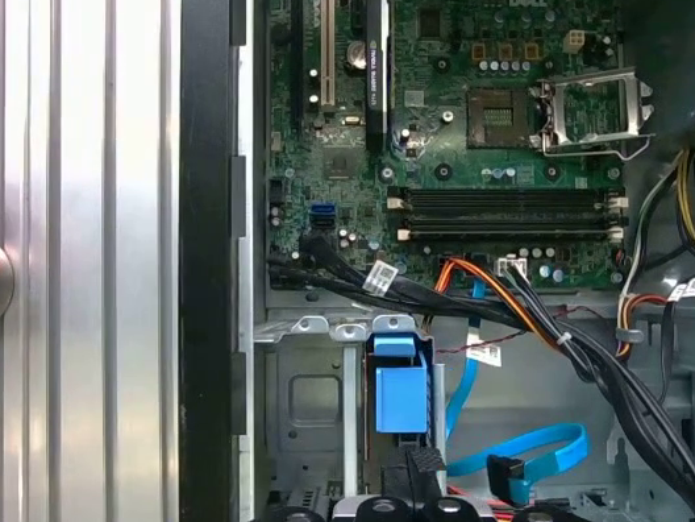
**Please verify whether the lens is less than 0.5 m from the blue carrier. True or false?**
true

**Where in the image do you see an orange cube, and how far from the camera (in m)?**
I can't see the orange cube here.

